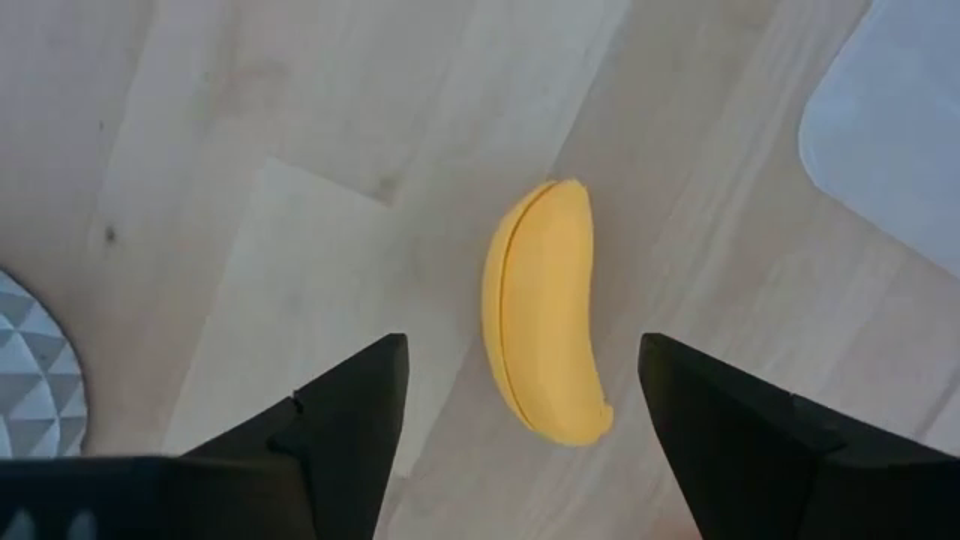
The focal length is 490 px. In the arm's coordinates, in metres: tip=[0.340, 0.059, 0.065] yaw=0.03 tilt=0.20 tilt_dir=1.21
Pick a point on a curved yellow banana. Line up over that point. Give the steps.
Curved yellow banana: at (537, 269)
Spot straight below the gripper: (507, 315)
Error right in the picture ≈ 0.008 m
Error up in the picture ≈ 0.015 m
Picture right, in the arm's axes = (cos(yaw), sin(yaw)) = (cos(0.03), sin(0.03)) = (1.000, 0.030)
Picture up, in the arm's axes = (-sin(yaw), cos(yaw)) = (-0.030, 1.000)
Move = error right × picture right + error up × picture up = 0.008 × (1.000, 0.030) + 0.015 × (-0.030, 1.000) = (0.008, 0.015) m
New position = tip + move = (0.340, 0.059) + (0.008, 0.015) = (0.348, 0.074) m
Distance to move = √(0.008² + 0.015²) = 0.017 m
Lined up already (within 0.02 m)? 0.017 < 0.02, so yes
